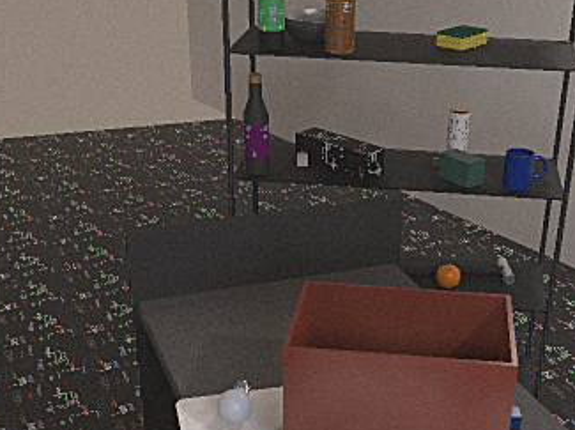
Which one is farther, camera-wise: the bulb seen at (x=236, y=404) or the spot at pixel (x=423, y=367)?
bulb seen at (x=236, y=404)
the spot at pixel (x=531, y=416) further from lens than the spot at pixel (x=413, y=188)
Nope
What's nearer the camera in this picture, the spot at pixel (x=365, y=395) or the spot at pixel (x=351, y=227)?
spot at pixel (x=365, y=395)
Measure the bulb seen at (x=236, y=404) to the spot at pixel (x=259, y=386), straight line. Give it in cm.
13
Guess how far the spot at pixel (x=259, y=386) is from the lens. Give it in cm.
152
